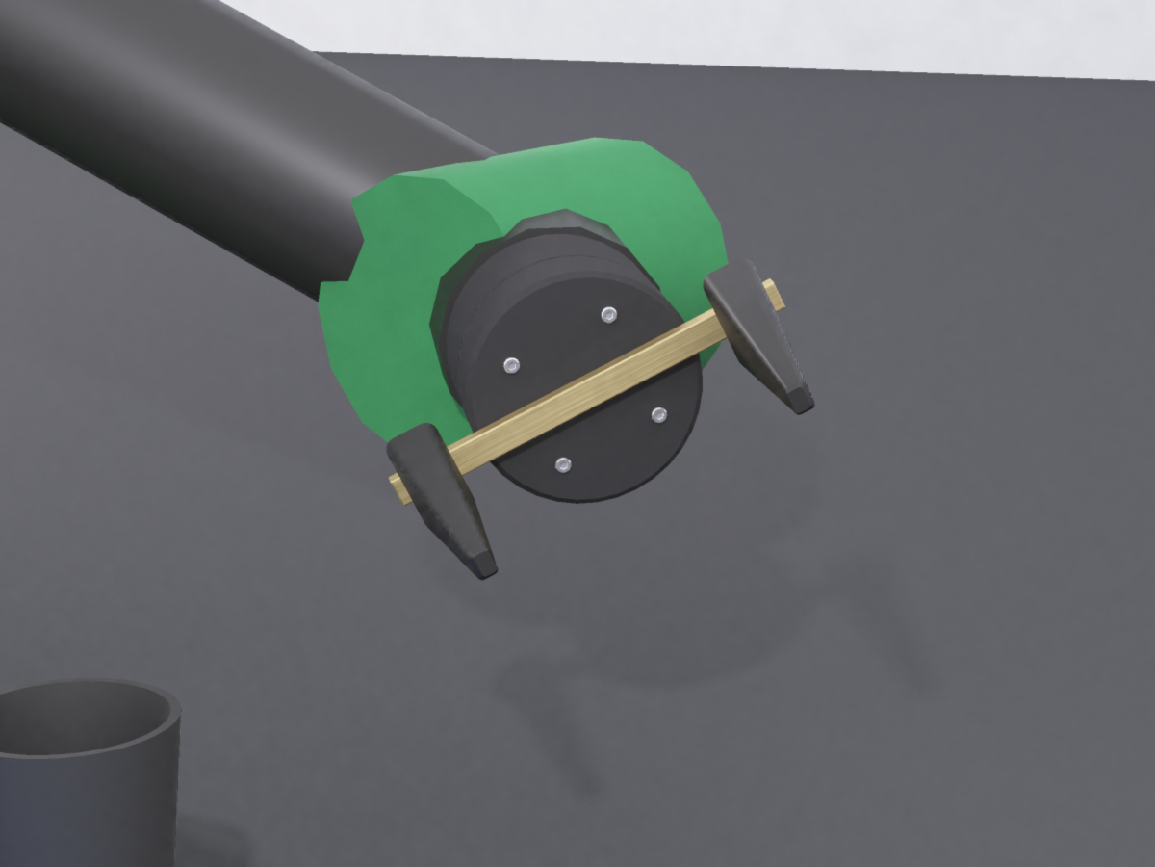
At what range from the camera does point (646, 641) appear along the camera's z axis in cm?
115.9

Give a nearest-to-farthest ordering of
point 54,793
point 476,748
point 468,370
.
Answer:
point 54,793 → point 468,370 → point 476,748

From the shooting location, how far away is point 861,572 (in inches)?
49.29

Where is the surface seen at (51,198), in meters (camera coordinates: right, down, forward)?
(-0.490, -0.218, 2.424)

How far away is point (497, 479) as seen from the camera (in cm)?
143.0

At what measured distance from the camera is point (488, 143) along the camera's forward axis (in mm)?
2742

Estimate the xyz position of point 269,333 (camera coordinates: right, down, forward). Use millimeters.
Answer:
(-215, -69, 1816)

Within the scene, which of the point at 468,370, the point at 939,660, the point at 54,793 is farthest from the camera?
the point at 939,660

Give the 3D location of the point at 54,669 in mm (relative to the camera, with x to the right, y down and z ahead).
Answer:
(-228, 103, 1136)

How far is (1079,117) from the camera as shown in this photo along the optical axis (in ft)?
9.390

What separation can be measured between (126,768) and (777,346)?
0.726ft

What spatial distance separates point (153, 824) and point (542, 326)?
19.1 centimetres

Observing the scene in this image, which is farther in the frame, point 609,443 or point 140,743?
point 609,443

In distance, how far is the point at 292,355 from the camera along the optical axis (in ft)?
5.726

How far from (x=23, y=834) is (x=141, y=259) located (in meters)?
1.402

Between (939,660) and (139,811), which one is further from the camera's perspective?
(939,660)

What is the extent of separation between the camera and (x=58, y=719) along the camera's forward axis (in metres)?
0.797

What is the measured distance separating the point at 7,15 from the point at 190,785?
0.978ft

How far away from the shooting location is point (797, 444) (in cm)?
149.2

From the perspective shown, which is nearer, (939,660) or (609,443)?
(609,443)

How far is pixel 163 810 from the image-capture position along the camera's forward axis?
2.497 feet
